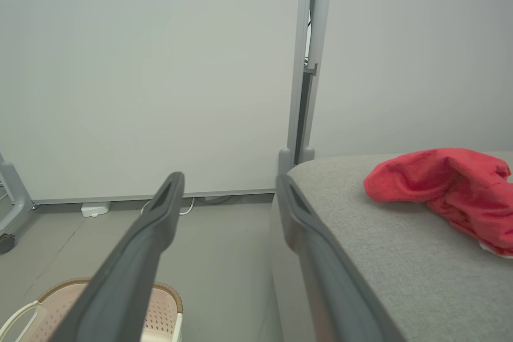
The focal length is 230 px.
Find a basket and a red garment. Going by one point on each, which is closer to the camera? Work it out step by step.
Basket: at (52, 306), depth: about 44.9 cm
Red garment: at (453, 178), depth: about 25.7 cm
Comparison: 25.7 < 44.9
Answer: red garment
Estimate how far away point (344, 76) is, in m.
0.675
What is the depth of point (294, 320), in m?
0.321
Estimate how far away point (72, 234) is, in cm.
80.5
